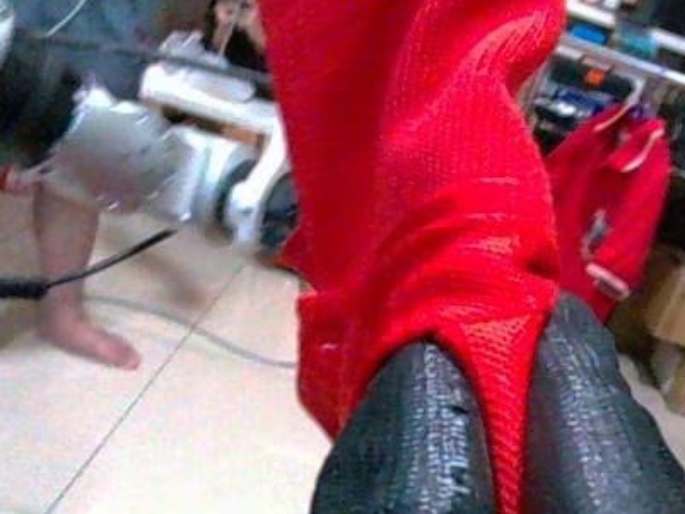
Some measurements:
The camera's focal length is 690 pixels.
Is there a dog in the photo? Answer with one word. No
how far the spot at pixel x=414, y=386 from the red cloth at x=405, y=101
Give it in inches. Digits only. 2.2
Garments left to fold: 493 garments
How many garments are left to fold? There are 493 garments left to fold.
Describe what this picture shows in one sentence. Two black gripper fingers hold a piece of bright red fabric in a cluttered room with a pale tiled floor, with a bare foot and white and silver equipment on the left and another red garment on the right.
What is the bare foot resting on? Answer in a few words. The pale tiled floor.
Which of the two, the spot at pixel x=443, y=306 or the red cloth at x=405, y=101, is further from the camera? red cloth at x=405, y=101
